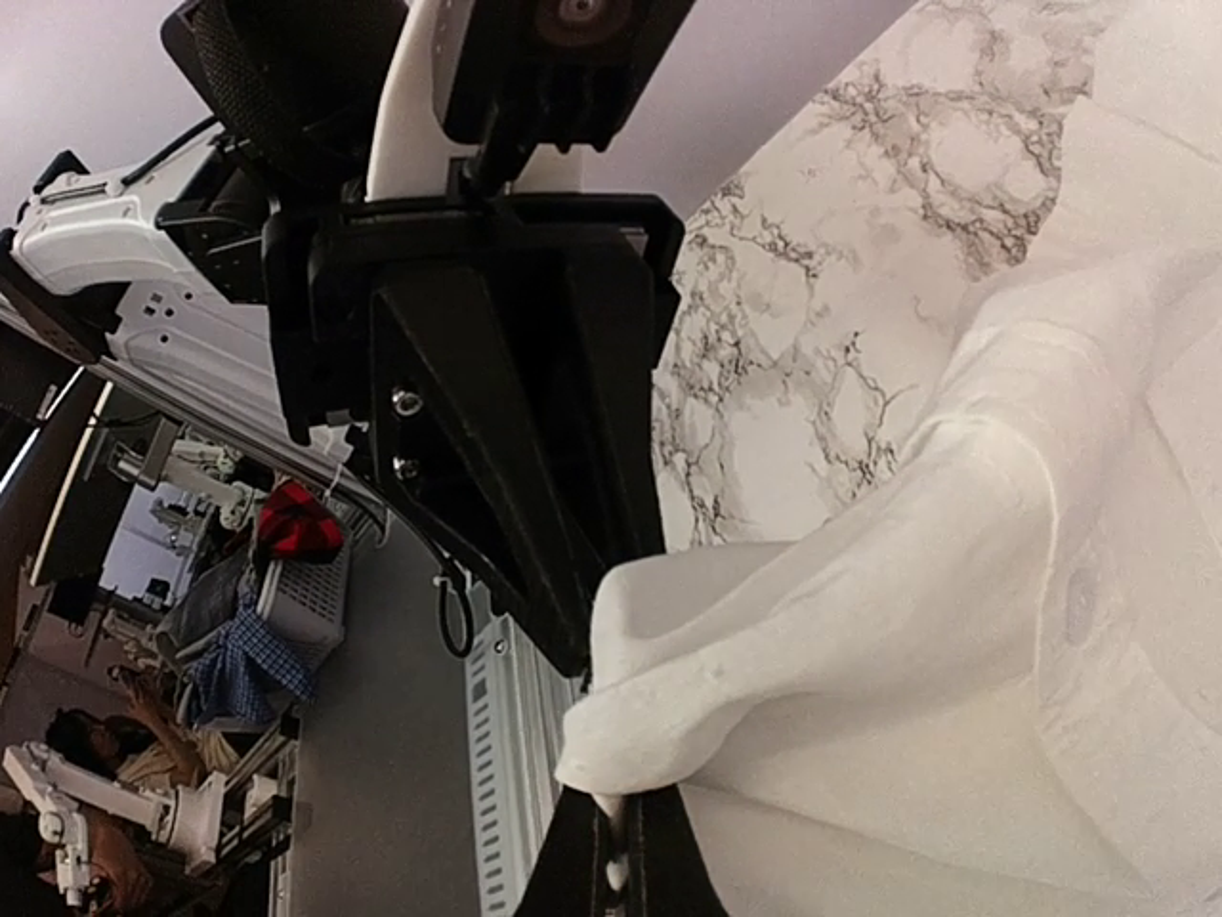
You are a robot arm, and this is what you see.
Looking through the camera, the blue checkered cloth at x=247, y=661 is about 614 mm away.
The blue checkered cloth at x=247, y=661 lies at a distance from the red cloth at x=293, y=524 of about 161 mm.
